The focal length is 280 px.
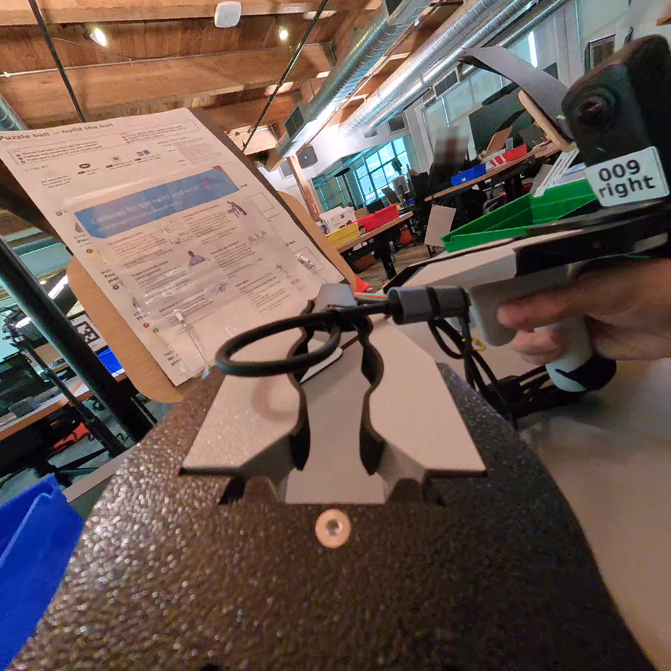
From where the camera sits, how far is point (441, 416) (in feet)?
0.25

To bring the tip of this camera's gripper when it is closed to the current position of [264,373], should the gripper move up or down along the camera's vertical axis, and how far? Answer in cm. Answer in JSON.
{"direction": "down", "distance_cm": 2.6}

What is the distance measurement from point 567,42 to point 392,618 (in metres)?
8.18

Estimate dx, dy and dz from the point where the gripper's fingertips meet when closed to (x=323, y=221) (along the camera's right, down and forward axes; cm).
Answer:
(-11.0, -102.4, 241.7)

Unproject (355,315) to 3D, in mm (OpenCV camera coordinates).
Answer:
(8, -8, 117)

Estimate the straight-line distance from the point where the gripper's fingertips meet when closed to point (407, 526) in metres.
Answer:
0.11

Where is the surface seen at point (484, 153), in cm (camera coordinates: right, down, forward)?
(161.1, -196.2, 304.3)

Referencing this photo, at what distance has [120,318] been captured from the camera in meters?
0.34

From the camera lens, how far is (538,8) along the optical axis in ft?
15.77

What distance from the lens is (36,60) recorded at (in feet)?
9.13

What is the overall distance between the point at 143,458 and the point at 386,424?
5.9 centimetres

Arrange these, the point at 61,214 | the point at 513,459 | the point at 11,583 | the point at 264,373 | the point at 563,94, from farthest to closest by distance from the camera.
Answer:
the point at 563,94, the point at 61,214, the point at 11,583, the point at 264,373, the point at 513,459

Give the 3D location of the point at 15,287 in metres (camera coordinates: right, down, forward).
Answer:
(-0.636, -0.096, 0.560)

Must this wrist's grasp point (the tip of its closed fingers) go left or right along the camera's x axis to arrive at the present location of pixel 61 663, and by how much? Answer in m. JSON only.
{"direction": "left", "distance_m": 0.037}

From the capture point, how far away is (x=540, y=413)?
0.23m

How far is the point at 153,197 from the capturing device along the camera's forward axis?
0.40 m

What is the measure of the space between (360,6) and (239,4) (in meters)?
1.68

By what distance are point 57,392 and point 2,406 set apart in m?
1.15

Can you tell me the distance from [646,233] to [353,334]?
0.43 meters

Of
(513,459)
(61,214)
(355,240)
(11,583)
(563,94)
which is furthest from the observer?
(355,240)

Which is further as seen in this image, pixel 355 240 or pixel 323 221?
pixel 323 221

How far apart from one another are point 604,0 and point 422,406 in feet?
27.22

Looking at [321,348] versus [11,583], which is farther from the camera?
[11,583]

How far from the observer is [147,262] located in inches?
14.47

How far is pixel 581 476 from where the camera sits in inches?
6.94

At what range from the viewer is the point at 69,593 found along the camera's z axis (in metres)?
0.04

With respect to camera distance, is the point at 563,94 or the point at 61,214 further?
the point at 563,94
